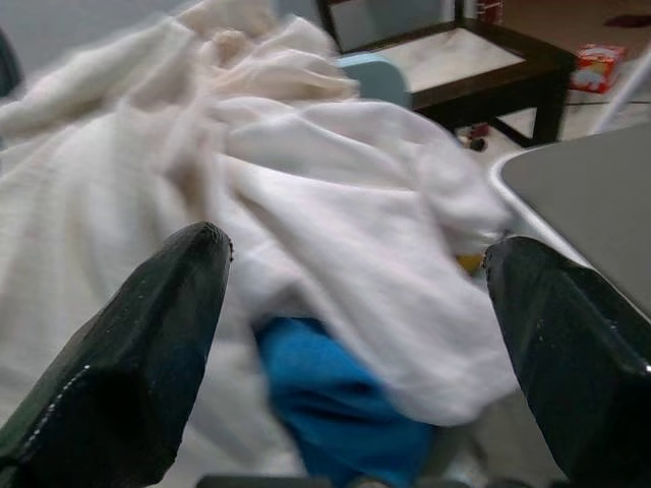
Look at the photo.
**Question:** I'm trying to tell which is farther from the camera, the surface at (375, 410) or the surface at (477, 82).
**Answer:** surface at (477, 82)

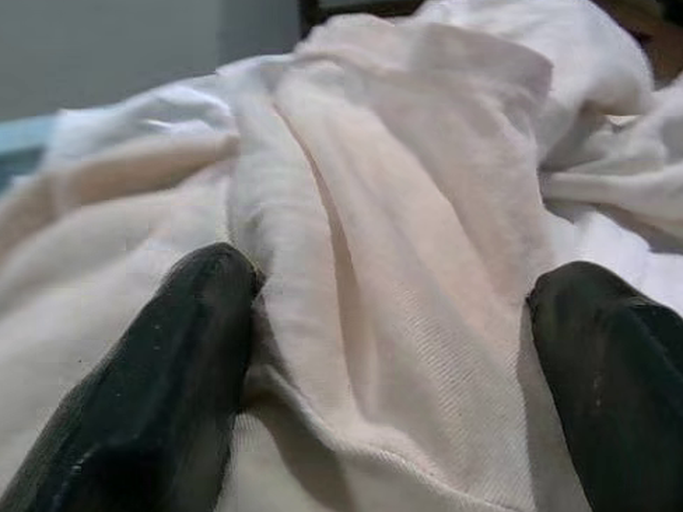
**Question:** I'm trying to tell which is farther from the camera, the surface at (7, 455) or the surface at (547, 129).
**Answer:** surface at (547, 129)

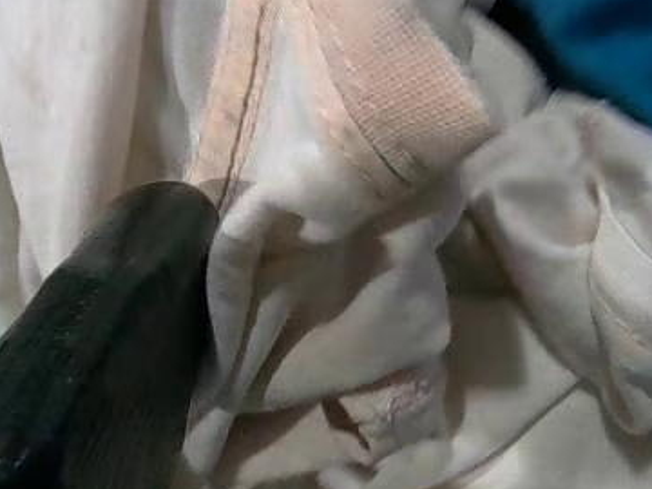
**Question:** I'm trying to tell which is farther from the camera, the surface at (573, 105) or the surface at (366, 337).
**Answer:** surface at (573, 105)

